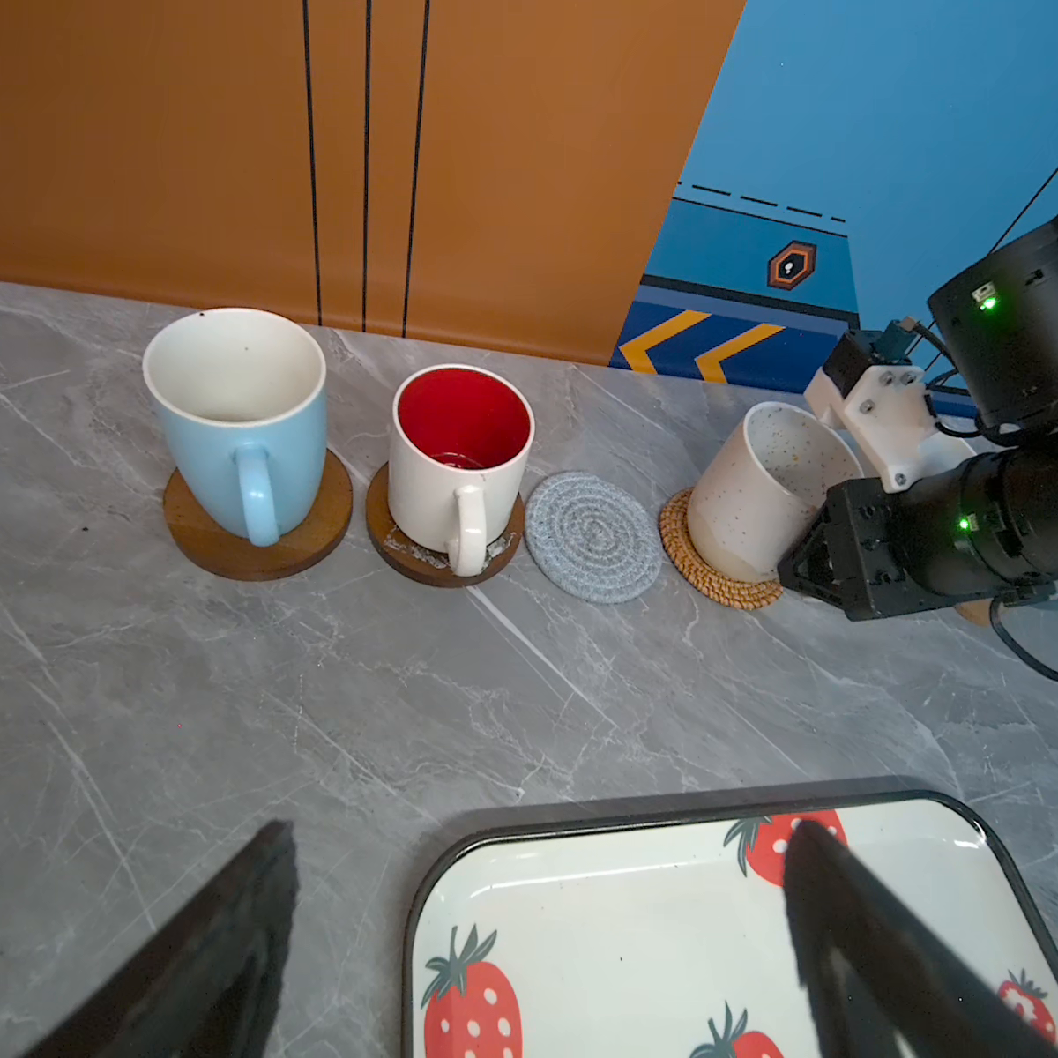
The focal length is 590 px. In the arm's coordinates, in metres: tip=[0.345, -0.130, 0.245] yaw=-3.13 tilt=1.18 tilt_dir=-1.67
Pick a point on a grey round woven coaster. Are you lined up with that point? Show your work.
Grey round woven coaster: pixel (593, 536)
Going straight down, the gripper lands at: (407, 985)
Error right in the image ≈ 0.102 m
Error up in the image ≈ 0.249 m
Image right, in the arm's axes = (cos(yaw), sin(yaw)) = (cos(-3.13), sin(-3.13)) = (-1.000, -0.012)
Image up, in the arm's axes = (-sin(yaw), cos(yaw)) = (0.012, -1.000)
Move = error right * image right + error up * image up = 0.102 * (-1.000, -0.012) + 0.249 * (0.012, -1.000) = (-0.099, -0.250) m
Target = tip + move = (0.345, -0.130) + (-0.099, -0.250) = (0.246, -0.380) m
Length of the move = sqrt((-0.099)^2 + (-0.250)^2) = 0.269 m
Lined up (within 0.02 m)? 0.269 >= 0.02, so no
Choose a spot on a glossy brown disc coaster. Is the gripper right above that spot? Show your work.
Glossy brown disc coaster: pixel (415, 562)
Going straight down, the gripper lands at: (407, 985)
Error right in the image ≈ -0.022 m
Error up in the image ≈ 0.203 m
Image right, in the arm's axes = (cos(yaw), sin(yaw)) = (cos(-3.13), sin(-3.13)) = (-1.000, -0.012)
Image up, in the arm's axes = (-sin(yaw), cos(yaw)) = (0.012, -1.000)
Move = error right * image right + error up * image up = -0.022 * (-1.000, -0.012) + 0.203 * (0.012, -1.000) = (0.024, -0.203) m
Target = tip + move = (0.345, -0.130) + (0.024, -0.203) = (0.369, -0.333) m
Length of the move = sqrt(0.024^2 + (-0.203)^2) = 0.204 m
Lined up (within 0.02 m)? 0.204 >= 0.02, so no
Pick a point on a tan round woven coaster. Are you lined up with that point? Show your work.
Tan round woven coaster: pixel (708, 577)
Going straight down, the gripper lands at: (407, 985)
Error right in the image ≈ 0.189 m
Error up in the image ≈ 0.229 m
Image right, in the arm's axes = (cos(yaw), sin(yaw)) = (cos(-3.13), sin(-3.13)) = (-1.000, -0.012)
Image up, in the arm's axes = (-sin(yaw), cos(yaw)) = (0.012, -1.000)
Move = error right * image right + error up * image up = 0.189 * (-1.000, -0.012) + 0.229 * (0.012, -1.000) = (-0.186, -0.231) m
Target = tip + move = (0.345, -0.130) + (-0.186, -0.231) = (0.159, -0.361) m
Length of the move = sqrt((-0.186)^2 + (-0.231)^2) = 0.297 m
Lined up (within 0.02 m)? 0.297 >= 0.02, so no
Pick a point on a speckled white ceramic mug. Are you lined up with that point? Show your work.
Speckled white ceramic mug: pixel (752, 495)
Going straight down, the gripper lands at: (407, 985)
Error right in the image ≈ 0.179 m
Error up in the image ≈ 0.231 m
Image right, in the arm's axes = (cos(yaw), sin(yaw)) = (cos(-3.13), sin(-3.13)) = (-1.000, -0.012)
Image up, in the arm's axes = (-sin(yaw), cos(yaw)) = (0.012, -1.000)
Move = error right * image right + error up * image up = 0.179 * (-1.000, -0.012) + 0.231 * (0.012, -1.000) = (-0.176, -0.233) m
Target = tip + move = (0.345, -0.130) + (-0.176, -0.233) = (0.169, -0.363) m
Length of the move = sqrt((-0.176)^2 + (-0.233)^2) = 0.292 m
Lined up (within 0.02 m)? 0.292 >= 0.02, so no
